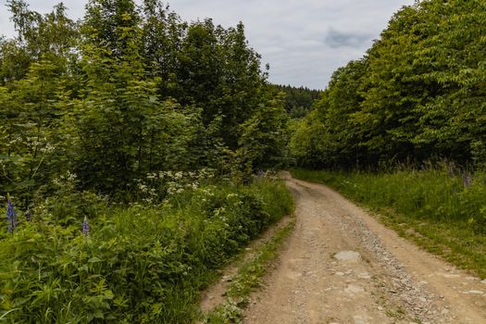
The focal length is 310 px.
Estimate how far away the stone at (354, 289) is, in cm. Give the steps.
Endpoints: (345, 287), (364, 291)
True span ≈ 31.6 cm
Span in the image = √((364 − 345)² + (291 − 287)²) = 19 px
Distance from the camera = focal length × true span / span in the image = 310 × 31.6 / 19 = 515.6 cm
